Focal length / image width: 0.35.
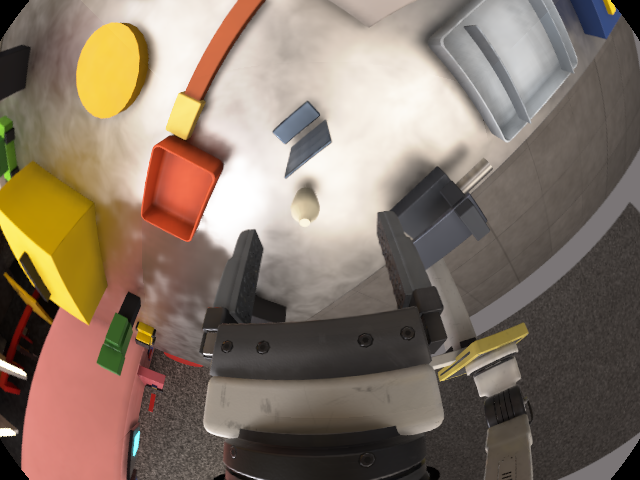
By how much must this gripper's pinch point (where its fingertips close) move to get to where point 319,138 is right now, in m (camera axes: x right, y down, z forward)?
(0.001, -0.087, 0.062)

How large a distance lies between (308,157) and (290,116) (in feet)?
0.248

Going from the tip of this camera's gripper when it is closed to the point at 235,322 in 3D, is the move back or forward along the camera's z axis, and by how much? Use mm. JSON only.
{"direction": "back", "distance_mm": 39}

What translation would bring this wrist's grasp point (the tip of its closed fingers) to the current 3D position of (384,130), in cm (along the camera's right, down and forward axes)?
(7.7, -12.2, 10.6)

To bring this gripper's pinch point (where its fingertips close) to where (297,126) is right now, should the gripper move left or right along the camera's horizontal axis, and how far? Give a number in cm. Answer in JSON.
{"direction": "left", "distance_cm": 2.3}

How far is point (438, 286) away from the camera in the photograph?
2.104 feet

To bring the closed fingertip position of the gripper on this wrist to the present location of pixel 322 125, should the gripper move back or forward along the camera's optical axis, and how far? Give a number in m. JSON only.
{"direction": "forward", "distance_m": 0.087}

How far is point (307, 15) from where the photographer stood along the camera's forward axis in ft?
0.478

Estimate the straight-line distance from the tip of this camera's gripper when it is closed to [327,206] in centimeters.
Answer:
18.5

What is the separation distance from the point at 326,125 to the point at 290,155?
0.160ft

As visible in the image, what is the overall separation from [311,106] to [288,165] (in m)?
0.072

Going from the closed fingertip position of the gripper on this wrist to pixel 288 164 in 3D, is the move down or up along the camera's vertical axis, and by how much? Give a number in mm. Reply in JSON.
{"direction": "up", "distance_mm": 67}

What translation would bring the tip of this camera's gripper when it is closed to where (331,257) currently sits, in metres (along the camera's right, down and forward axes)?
(0.021, 0.035, 0.250)

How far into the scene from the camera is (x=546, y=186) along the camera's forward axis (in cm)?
116.8

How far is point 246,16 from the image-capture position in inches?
5.26

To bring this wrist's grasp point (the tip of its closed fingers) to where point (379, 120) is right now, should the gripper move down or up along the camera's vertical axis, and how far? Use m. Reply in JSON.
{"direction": "up", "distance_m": 0.131}

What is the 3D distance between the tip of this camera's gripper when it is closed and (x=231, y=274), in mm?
54

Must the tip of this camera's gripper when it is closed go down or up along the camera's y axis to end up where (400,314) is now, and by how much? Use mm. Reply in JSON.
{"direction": "down", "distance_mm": 29}

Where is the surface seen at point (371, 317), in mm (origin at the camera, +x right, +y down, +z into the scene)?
(16, 24, 67)

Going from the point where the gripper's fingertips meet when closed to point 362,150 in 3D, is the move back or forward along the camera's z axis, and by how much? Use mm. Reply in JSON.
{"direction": "forward", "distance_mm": 124}
